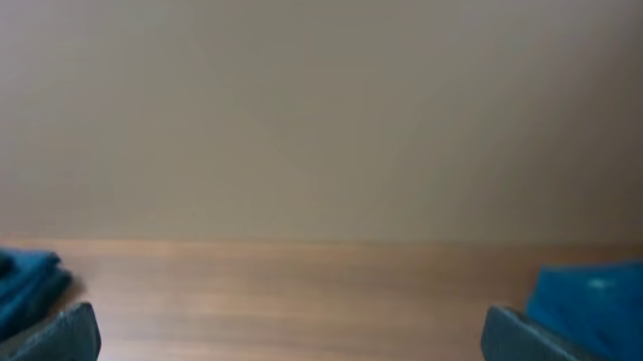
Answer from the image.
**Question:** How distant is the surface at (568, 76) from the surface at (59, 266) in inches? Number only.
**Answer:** 35.6

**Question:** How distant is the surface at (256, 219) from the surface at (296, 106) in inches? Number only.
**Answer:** 9.3

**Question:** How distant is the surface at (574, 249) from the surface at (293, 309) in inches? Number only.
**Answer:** 19.2

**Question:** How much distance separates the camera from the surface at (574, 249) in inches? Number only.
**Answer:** 27.8

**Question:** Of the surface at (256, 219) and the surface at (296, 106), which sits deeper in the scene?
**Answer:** surface at (256, 219)

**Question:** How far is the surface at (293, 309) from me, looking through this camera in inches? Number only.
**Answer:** 24.5

